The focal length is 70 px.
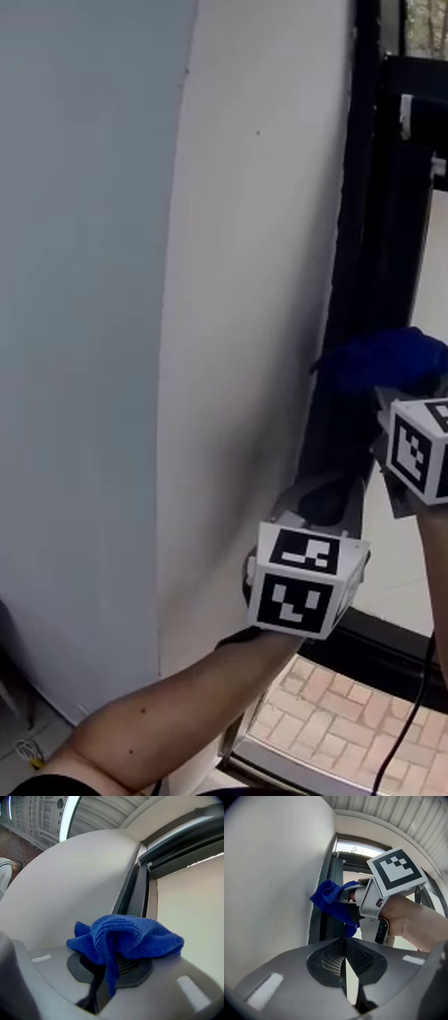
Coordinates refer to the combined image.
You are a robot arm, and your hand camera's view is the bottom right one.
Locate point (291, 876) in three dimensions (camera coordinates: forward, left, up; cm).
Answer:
(9.3, 7.4, 5.0)

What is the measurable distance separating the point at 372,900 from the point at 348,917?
7.6 cm

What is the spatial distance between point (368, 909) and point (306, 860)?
17.4 cm

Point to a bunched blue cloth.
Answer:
(331, 902)

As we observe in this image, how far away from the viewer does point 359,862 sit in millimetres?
321

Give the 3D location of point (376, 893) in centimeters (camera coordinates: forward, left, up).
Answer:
(9.3, -6.5, 2.3)

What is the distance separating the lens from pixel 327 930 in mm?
180

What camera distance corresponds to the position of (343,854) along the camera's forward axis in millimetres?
305

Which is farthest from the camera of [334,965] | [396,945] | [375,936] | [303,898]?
[396,945]

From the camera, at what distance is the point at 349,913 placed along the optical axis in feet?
0.508

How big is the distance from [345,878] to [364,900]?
0.312 meters

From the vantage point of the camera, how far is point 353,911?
145 millimetres

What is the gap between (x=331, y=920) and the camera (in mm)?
188

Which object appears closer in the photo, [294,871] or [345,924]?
[294,871]

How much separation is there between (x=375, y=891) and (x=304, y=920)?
0.164 meters

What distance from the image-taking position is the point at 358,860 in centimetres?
31.8

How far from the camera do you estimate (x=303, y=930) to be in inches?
5.76
